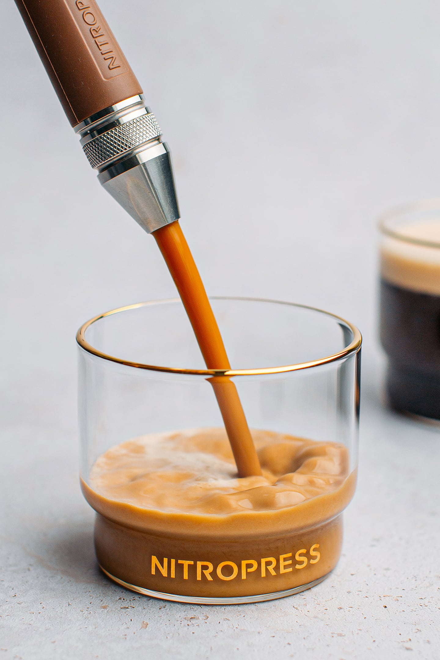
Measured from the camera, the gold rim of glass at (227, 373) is 304 millimeters away.
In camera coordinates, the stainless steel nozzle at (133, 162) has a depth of 316 millimeters.
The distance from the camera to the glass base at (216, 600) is 323 millimeters.
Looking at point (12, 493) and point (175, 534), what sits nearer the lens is point (175, 534).
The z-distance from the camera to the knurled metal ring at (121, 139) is 315 millimeters.
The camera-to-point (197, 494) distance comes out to 318 millimeters.
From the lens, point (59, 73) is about 316 millimeters away.
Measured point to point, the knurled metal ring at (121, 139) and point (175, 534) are 108 millimeters apart.
